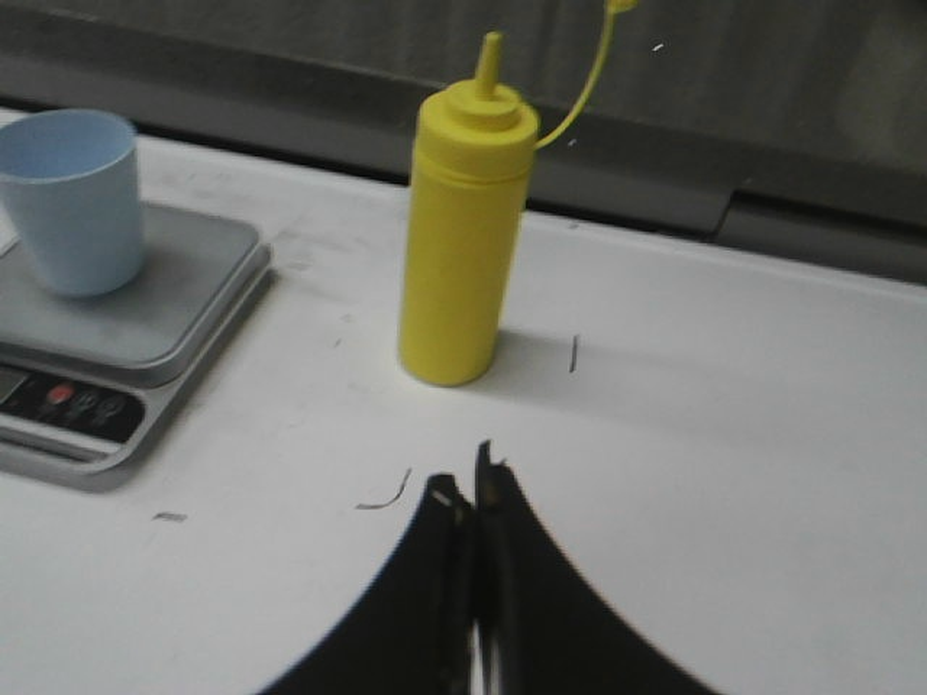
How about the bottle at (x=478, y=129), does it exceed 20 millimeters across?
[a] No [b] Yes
b

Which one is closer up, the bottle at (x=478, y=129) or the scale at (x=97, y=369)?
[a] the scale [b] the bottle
b

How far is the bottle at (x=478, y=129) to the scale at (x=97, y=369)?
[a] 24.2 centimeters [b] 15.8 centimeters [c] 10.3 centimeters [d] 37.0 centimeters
a

